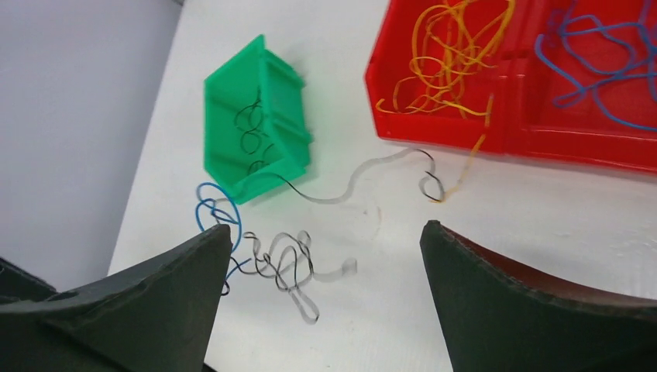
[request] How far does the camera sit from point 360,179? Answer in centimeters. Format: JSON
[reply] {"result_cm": 37.3}
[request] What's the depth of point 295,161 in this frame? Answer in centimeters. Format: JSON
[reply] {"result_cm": 38.2}
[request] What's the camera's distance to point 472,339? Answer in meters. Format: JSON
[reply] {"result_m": 0.099}
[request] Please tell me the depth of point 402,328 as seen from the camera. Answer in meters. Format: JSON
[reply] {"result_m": 0.306}
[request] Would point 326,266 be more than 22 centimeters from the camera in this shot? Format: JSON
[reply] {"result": true}
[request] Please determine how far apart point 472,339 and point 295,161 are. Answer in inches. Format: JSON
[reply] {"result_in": 12.0}
